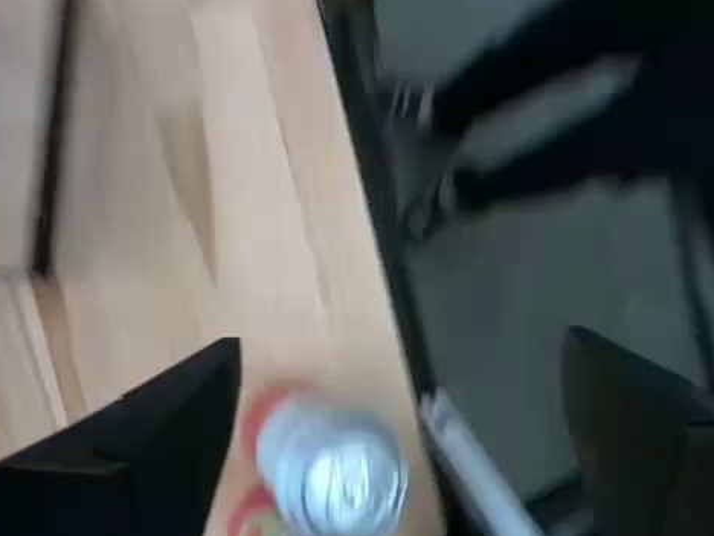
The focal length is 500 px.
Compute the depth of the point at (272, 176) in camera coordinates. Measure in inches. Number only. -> 13.9
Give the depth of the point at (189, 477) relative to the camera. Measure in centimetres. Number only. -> 8.1
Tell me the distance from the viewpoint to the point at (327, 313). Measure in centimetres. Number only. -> 36.4
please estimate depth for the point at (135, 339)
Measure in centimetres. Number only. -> 30.9
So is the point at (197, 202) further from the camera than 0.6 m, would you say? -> No.
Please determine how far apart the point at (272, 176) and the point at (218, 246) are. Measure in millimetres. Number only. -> 64
